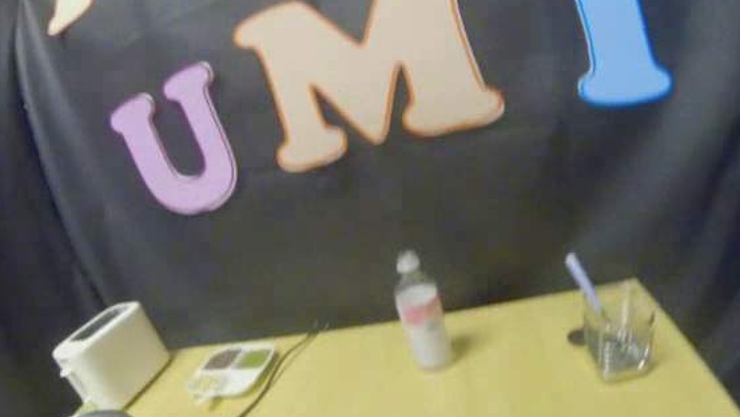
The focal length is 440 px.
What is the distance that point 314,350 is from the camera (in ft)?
2.398

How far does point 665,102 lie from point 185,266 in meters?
0.999

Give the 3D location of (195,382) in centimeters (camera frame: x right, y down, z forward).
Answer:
(-32.9, 33.9, 67.5)

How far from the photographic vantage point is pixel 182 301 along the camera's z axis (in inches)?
35.17

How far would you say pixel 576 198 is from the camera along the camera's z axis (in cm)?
68.4

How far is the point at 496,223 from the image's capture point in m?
0.722

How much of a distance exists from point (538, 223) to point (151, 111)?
0.788m

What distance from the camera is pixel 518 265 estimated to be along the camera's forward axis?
738 millimetres

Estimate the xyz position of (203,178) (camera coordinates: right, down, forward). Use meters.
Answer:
(-0.329, -0.078, 0.807)

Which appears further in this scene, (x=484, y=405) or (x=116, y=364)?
(x=116, y=364)

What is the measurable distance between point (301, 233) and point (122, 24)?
66.4cm

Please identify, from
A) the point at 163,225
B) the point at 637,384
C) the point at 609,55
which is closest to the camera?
the point at 637,384

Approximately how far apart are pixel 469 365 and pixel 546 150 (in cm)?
41.5

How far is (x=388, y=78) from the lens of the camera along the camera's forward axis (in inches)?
26.61

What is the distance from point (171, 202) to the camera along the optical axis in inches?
32.88

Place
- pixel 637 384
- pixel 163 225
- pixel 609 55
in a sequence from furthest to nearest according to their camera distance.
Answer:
pixel 163 225
pixel 609 55
pixel 637 384

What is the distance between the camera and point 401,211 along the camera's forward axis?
29.36 inches

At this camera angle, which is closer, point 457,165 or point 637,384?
point 637,384

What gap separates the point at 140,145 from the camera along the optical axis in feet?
2.641

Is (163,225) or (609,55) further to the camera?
(163,225)

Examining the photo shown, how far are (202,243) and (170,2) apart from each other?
0.576 meters

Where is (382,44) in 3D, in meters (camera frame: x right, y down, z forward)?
(0.013, -0.307, 0.659)

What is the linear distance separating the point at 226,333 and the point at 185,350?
11.2 centimetres
